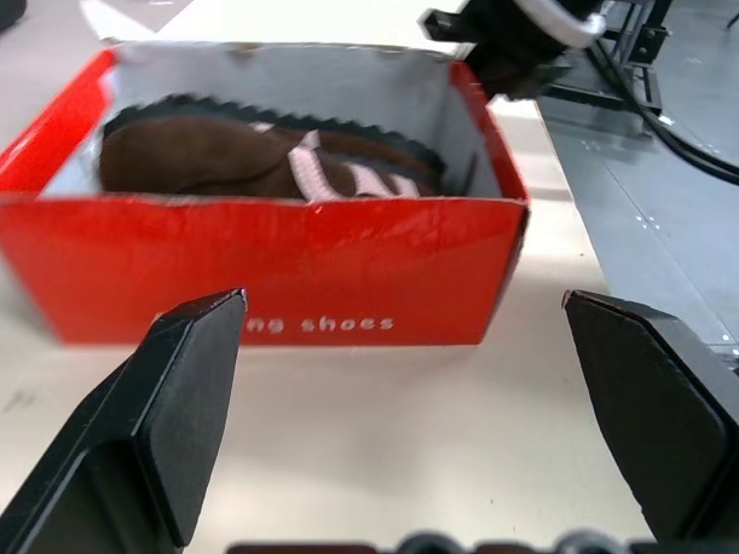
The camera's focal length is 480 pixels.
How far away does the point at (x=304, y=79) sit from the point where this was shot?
Approximately 0.258 m.
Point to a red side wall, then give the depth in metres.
(x=259, y=276), 0.172 m
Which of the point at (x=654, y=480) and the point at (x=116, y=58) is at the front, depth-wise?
The point at (x=654, y=480).
